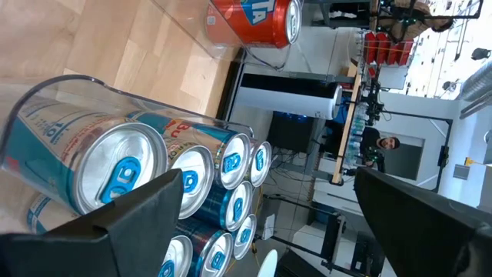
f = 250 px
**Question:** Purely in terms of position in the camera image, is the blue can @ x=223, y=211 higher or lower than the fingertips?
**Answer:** lower

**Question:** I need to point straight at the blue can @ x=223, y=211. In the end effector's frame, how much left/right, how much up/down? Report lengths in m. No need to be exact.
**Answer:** left: 0.03 meters and down: 0.09 meters

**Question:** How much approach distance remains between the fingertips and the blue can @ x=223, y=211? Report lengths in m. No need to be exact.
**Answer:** ~0.10 meters

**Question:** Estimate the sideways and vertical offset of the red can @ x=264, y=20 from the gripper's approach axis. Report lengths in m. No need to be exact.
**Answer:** right: 0.01 meters and up: 0.08 meters

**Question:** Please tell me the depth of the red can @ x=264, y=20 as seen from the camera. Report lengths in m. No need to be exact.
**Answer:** ~0.30 meters

